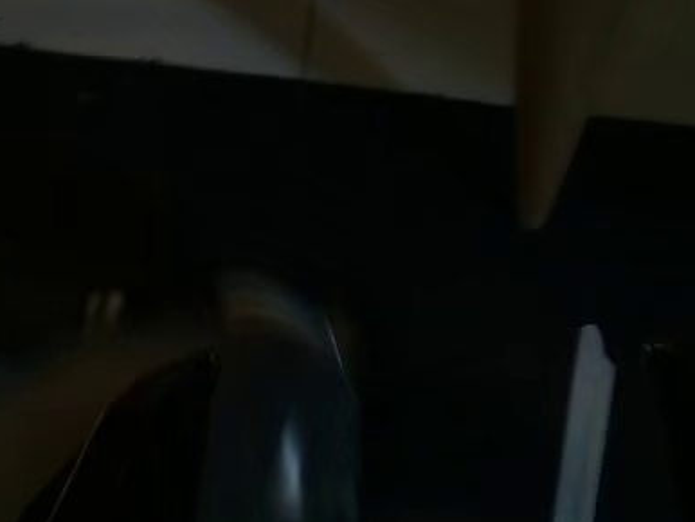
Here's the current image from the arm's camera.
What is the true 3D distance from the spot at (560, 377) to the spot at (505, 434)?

Somewhere around 62mm.

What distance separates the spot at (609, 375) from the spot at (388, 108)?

Around 268mm, point to point.

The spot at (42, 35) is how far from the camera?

Close to 591mm.

